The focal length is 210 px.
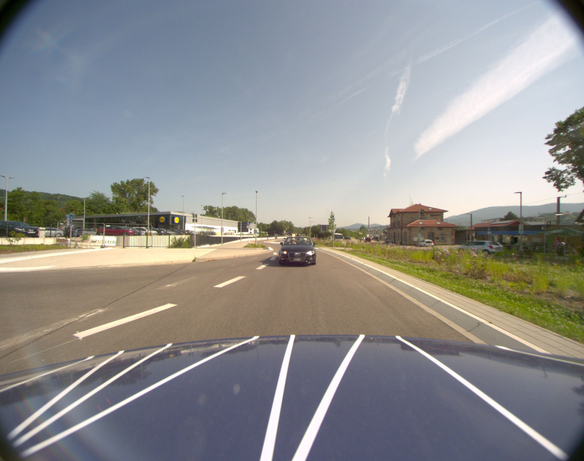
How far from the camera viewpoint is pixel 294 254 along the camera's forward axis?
362 inches

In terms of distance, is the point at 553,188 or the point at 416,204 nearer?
the point at 553,188

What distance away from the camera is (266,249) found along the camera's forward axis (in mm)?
19380

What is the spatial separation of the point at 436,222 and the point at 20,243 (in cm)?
6234

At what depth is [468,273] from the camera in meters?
7.15

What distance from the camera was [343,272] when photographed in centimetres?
860

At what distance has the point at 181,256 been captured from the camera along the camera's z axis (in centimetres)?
1346

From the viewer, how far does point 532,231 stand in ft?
83.4

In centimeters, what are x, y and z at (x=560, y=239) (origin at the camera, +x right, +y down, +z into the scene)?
(3357, 80, 2580)

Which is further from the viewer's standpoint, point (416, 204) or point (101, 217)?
point (101, 217)

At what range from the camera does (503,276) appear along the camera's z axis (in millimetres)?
6779

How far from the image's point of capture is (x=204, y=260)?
37.9ft

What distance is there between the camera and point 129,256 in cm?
1282

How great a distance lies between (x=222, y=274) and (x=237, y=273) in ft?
1.92

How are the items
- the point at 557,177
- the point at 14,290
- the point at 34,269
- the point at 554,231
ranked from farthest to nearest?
1. the point at 557,177
2. the point at 554,231
3. the point at 34,269
4. the point at 14,290

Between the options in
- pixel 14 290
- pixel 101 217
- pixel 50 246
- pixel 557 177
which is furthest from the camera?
pixel 101 217

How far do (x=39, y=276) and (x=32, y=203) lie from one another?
96689 millimetres

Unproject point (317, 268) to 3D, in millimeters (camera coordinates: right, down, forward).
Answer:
(1177, 1685, 9780)

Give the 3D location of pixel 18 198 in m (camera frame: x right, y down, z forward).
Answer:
(-87.17, -10.80, 65.08)

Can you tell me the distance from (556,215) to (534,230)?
92.4ft

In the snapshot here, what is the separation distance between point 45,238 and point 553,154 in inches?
2037

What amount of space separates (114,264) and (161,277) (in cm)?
421

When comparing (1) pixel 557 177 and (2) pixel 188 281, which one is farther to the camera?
(1) pixel 557 177
